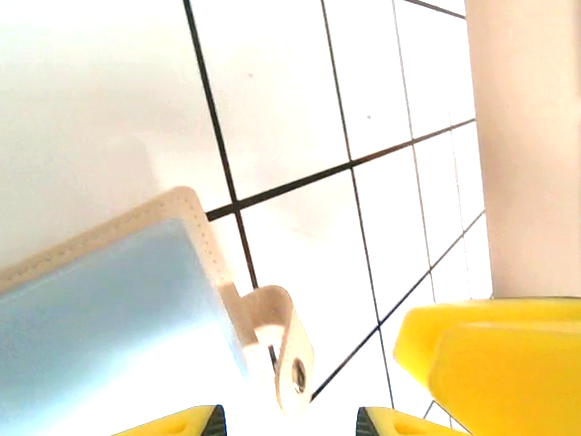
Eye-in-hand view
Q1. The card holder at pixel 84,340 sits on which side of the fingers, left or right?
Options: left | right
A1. left

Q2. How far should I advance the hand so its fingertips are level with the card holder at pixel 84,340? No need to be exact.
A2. 1 inch.

